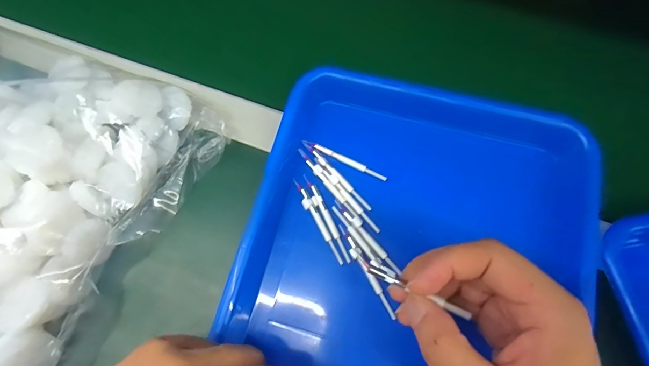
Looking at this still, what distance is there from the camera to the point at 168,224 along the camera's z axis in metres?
0.29

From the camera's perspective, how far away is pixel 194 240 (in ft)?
0.96

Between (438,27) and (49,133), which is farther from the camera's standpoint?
(438,27)

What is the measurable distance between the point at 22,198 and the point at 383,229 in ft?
0.97

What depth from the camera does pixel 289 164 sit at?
30.0cm

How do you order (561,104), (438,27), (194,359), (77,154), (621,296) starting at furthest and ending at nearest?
(438,27)
(561,104)
(77,154)
(621,296)
(194,359)

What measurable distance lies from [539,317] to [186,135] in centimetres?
27.6

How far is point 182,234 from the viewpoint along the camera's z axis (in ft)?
0.96

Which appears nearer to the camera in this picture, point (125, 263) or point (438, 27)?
point (125, 263)

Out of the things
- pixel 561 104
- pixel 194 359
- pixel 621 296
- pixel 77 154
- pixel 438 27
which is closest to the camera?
pixel 194 359

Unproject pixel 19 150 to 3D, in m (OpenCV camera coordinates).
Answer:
(-0.242, -0.025, 0.280)

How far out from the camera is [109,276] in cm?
28.4

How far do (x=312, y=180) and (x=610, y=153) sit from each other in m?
0.62

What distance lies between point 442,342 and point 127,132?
10.67 inches

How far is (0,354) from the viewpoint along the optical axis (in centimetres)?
23.8

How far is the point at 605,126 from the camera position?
63.6 cm

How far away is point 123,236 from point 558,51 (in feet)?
2.65

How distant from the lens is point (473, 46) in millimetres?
776

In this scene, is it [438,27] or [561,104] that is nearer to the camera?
[561,104]

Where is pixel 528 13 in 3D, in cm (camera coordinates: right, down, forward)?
(41.4, -34.4, 71.6)

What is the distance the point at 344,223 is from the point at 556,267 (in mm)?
161

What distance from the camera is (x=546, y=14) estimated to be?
0.70 m

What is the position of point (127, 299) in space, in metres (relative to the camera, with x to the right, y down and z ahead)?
(-0.156, 0.092, 0.280)
